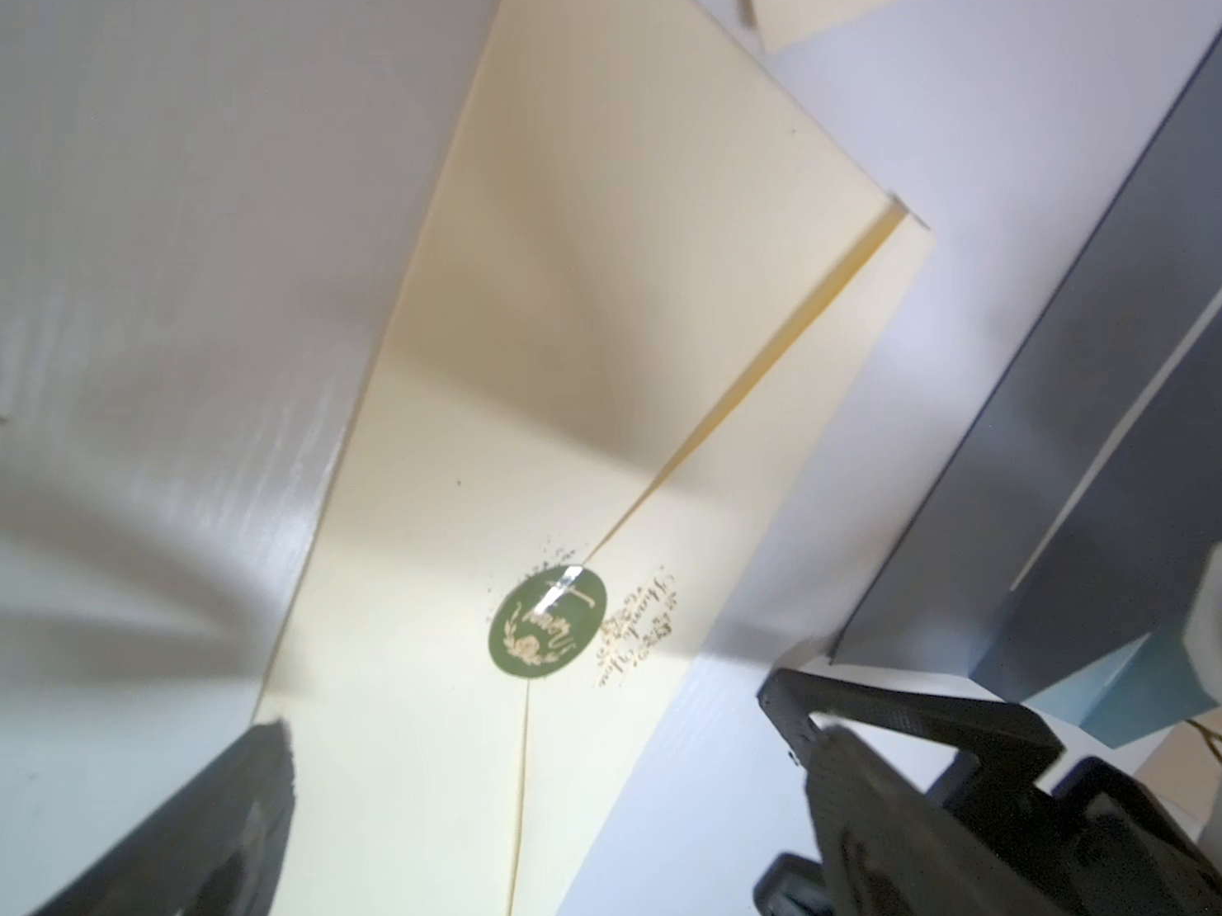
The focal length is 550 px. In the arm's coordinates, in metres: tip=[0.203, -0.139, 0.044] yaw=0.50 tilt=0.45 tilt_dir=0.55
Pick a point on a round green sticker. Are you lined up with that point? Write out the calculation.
Round green sticker: at (550, 614)
Going straight down, the gripper lands at: (486, 622)
Gap right in the image ≈ 0.015 m
Gap up in the image ≈ -0.002 m
Image right, in the arm's axes = (cos(yaw), sin(yaw)) = (cos(0.50), sin(0.50)) = (0.878, 0.479)
Image up, in the arm's axes = (-sin(yaw), cos(yaw)) = (-0.479, 0.878)
Move = gap right × image right + gap up × image up = 0.015 × (0.878, 0.479) + (-0.002) × (-0.479, 0.878) = (0.014, 0.005) m
Goal = tip + move = (0.203, -0.139) + (0.014, 0.005) = (0.217, -0.134) m
Length of the move = √(0.014² + 0.005²) = 0.015 m
Lined up (within 0.02 m)? 0.015 < 0.02, so yes
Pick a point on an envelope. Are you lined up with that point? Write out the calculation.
Envelope: at (666, 263)
Going straight down, the gripper lands at: (486, 622)
Gap right in the image ≈ 0.038 m
Gap up in the image ≈ 0.070 m
Image right, in the arm's axes = (cos(yaw), sin(yaw)) = (cos(0.50), sin(0.50)) = (0.878, 0.479)
Image up, in the arm's axes = (-sin(yaw), cos(yaw)) = (-0.479, 0.878)
Move = gap right × image right + gap up × image up = 0.038 × (0.878, 0.479) + 0.070 × (-0.479, 0.878) = (0.000, 0.080) m
Goal = tip + move = (0.203, -0.139) + (0.000, 0.080) = (0.203, -0.059) m
Length of the move = √(0.000² + 0.080²) = 0.080 m
Lined up (within 0.02 m)? 0.080 ≥ 0.02, so no
